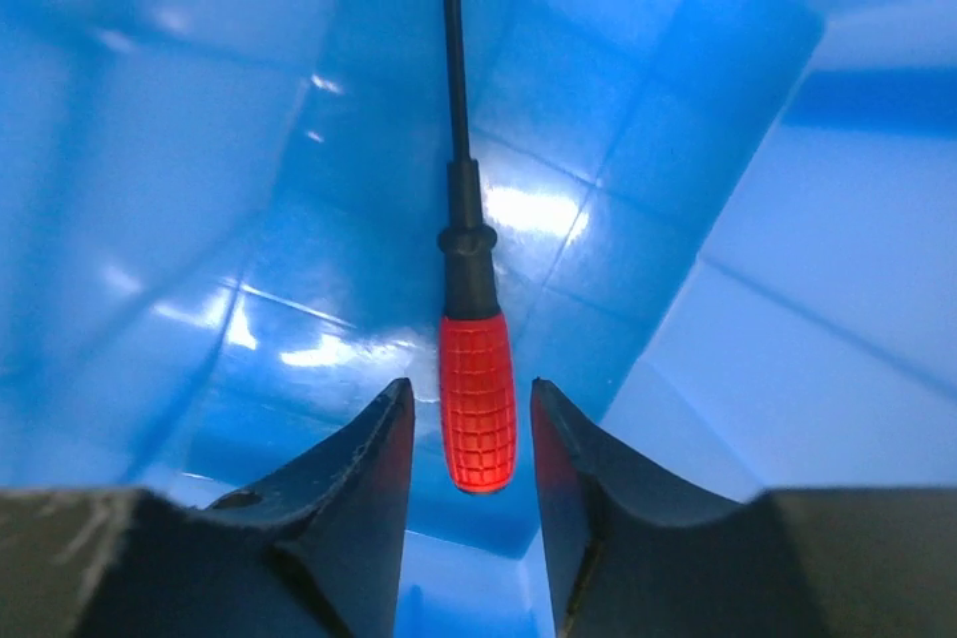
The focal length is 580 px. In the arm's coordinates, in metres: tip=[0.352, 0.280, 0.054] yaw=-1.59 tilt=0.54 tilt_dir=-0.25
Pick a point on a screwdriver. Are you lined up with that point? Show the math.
Screwdriver: pixel (476, 371)
Spot straight below the gripper: (468, 371)
Error right in the image ~ 0.002 m
Error up in the image ~ 0.000 m
Image right, in the arm's axes = (cos(yaw), sin(yaw)) = (cos(-1.59), sin(-1.59)) = (-0.019, -1.000)
Image up, in the arm's axes = (-sin(yaw), cos(yaw)) = (1.000, -0.019)
Move = error right * image right + error up * image up = 0.002 * (-0.019, -1.000) + 0.000 * (1.000, -0.019) = (0.000, -0.002) m
Target = tip + move = (0.352, 0.280) + (0.000, -0.002) = (0.352, 0.278) m
Distance to move = sqrt(0.000**2 + (-0.002)**2) = 0.002 m
Lined up (within 0.02 m)? 0.002 < 0.02, so yes
